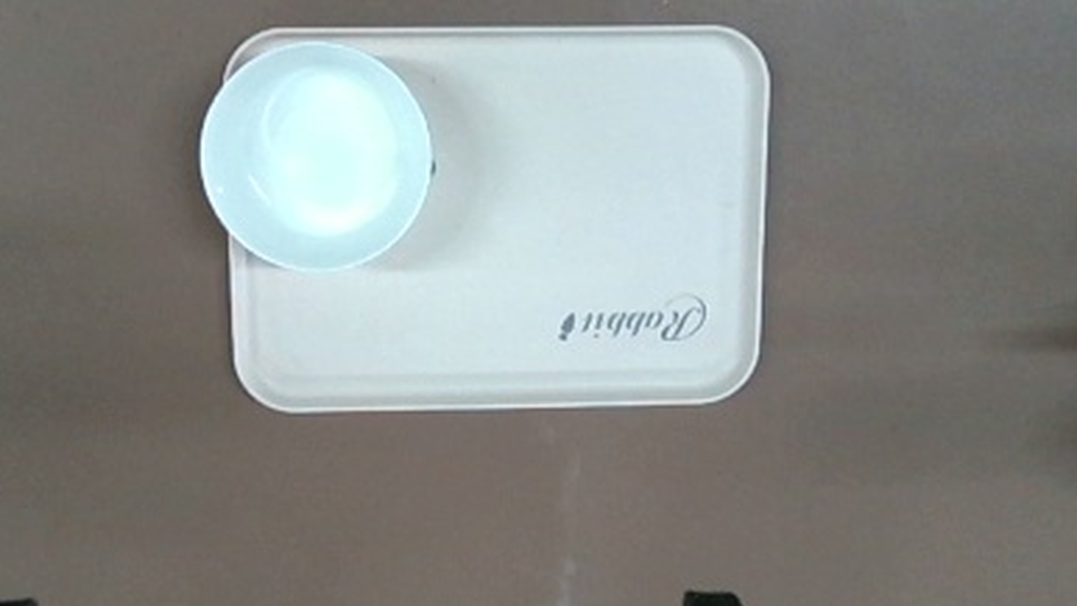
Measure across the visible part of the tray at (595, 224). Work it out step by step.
True size ≈ 21.9 cm
Opposite edges: (499, 29), (499, 406)
Size in the image = 406 - 29 = 377 px
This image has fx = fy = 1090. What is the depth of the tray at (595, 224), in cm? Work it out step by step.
Distance = focal length · true size / size in the image = 1090 · 21.9 / 377 = 63.3 cm
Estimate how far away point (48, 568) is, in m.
0.65
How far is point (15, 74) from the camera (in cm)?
60.0
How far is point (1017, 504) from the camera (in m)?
0.67
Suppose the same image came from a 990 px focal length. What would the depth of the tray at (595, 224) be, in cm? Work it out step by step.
Distance = focal length · true size / size in the image = 990 · 21.9 / 377 = 57.5 cm
